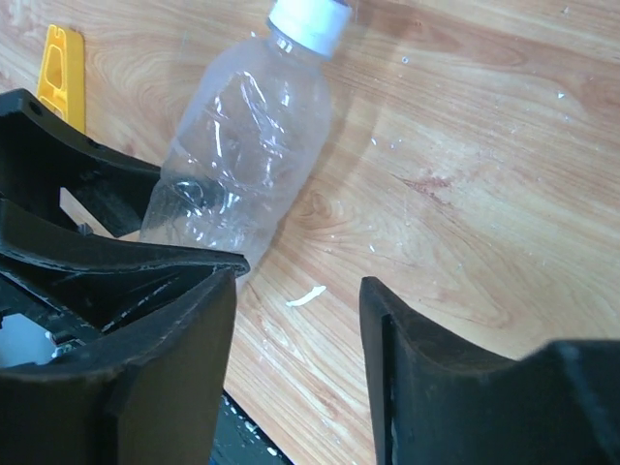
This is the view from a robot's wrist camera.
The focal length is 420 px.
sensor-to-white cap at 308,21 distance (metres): 0.168
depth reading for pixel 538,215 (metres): 0.167
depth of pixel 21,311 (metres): 0.181
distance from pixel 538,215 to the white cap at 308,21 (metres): 0.122
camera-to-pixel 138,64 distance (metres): 0.325
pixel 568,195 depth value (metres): 0.160
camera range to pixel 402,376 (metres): 0.071
